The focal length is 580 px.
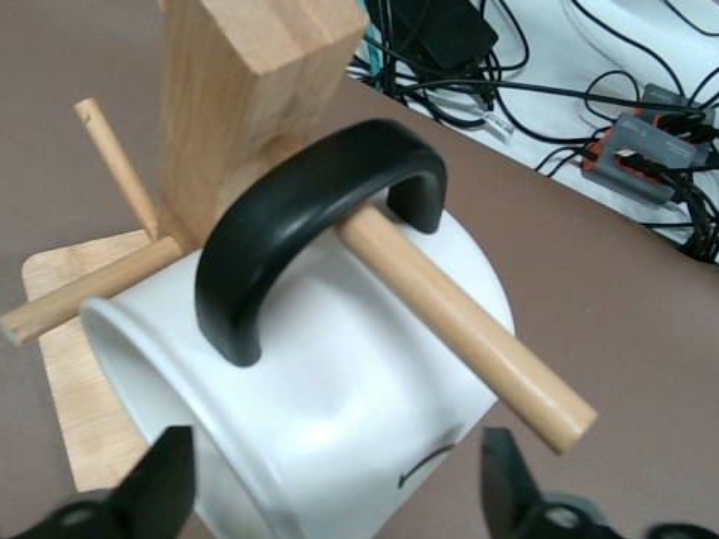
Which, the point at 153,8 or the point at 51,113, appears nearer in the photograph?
the point at 51,113

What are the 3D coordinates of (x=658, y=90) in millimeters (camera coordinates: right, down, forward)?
(316, -189, 596)

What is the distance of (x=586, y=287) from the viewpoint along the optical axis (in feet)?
1.738

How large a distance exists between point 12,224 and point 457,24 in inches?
16.17

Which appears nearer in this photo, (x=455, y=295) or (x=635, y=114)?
(x=455, y=295)

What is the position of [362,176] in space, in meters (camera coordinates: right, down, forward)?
(0.001, -0.017, 0.104)

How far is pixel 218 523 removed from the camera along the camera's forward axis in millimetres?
180

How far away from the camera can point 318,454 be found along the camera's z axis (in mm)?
118

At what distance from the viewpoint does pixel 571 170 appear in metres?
0.580

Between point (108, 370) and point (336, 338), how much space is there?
8.3cm

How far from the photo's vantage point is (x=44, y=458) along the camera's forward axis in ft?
1.186

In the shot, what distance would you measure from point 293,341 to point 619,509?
0.456 metres

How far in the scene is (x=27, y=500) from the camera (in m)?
0.353

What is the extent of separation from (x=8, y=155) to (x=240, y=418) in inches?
15.02

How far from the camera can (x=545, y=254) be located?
0.526 metres

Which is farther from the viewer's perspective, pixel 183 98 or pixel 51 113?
pixel 51 113

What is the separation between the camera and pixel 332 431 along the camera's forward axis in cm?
12.1

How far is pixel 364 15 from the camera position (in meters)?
0.097

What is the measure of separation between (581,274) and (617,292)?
0.135 feet

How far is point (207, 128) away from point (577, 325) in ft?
1.521

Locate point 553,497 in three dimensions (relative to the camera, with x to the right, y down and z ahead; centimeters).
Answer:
(15.3, 18.0, 45.9)

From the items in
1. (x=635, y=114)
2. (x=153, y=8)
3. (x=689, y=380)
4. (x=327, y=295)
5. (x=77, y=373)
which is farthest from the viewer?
(x=635, y=114)

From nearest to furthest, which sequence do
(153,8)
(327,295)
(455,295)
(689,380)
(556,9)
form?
(455,295), (327,295), (153,8), (689,380), (556,9)
